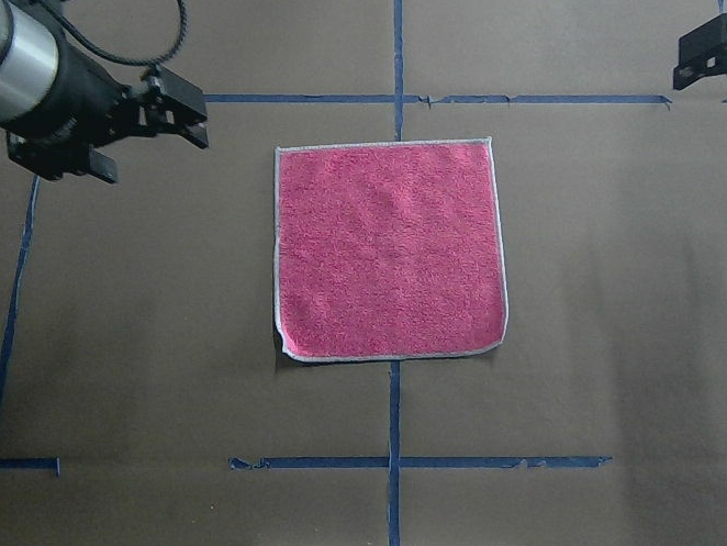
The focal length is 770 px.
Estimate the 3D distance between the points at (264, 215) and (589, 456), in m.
0.42
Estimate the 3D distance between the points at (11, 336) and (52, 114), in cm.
37.7
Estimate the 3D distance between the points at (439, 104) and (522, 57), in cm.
12.0
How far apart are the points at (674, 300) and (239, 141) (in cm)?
51.2
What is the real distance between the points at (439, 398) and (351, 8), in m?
0.47
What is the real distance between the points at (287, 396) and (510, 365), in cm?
23.0
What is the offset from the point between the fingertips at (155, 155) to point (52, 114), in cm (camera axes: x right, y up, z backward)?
-1.7, 2.0, 15.9
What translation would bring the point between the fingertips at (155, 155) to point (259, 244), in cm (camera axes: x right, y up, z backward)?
6.3, -9.0, -14.9
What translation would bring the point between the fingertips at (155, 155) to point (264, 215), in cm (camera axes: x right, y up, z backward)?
6.5, -5.9, -16.3
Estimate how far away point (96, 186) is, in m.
0.85
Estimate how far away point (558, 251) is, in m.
0.83
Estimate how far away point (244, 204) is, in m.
0.85
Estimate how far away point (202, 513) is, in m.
0.74
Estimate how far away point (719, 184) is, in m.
0.86
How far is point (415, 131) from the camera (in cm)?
88.6
